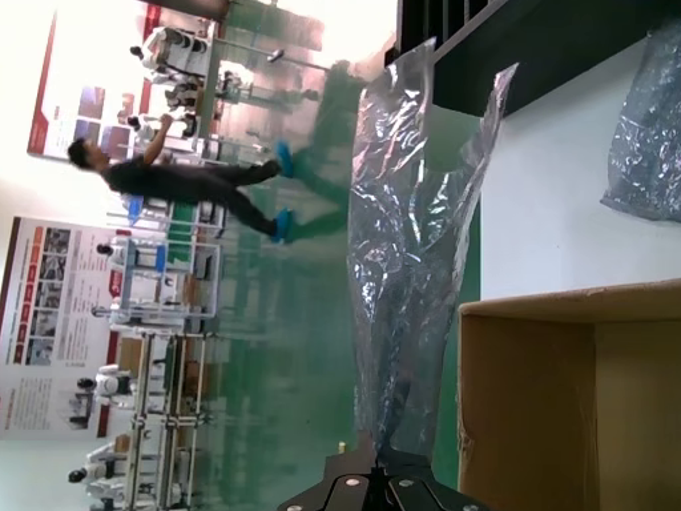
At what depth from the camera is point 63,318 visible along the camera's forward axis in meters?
6.50

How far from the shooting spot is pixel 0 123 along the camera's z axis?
641.3 cm

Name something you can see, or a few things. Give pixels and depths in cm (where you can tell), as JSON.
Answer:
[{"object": "bag", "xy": [416, 246]}, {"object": "box", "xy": [623, 406], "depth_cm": 45.8}]

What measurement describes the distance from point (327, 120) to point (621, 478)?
11.314ft

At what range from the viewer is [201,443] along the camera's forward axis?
6174 millimetres

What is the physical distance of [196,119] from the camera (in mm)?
4450

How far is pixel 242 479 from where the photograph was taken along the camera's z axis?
178.38 inches

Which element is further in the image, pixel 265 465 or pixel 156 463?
pixel 156 463

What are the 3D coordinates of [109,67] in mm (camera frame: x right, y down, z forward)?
(-3010, -2458, 6847)

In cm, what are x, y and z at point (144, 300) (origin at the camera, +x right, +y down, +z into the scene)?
(-232.0, 52.7, 622.5)

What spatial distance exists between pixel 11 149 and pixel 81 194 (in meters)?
0.95

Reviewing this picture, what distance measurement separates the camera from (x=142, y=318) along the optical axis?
6123 mm

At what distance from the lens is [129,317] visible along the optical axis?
239.33 inches

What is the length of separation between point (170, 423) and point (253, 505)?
207.3 centimetres

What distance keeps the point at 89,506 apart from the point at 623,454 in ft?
23.99

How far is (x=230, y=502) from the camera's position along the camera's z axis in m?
4.77

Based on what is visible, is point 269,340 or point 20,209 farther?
point 20,209

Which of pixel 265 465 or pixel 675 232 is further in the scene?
pixel 265 465
